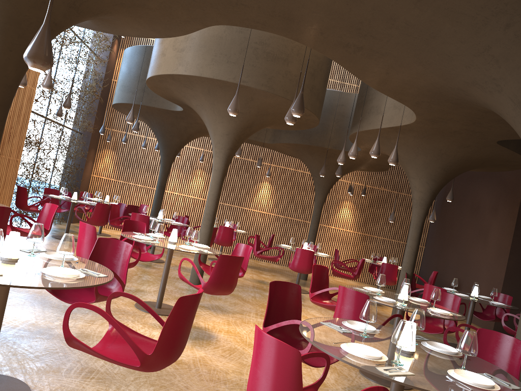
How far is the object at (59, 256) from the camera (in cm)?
420.0
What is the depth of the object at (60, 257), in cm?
420.0
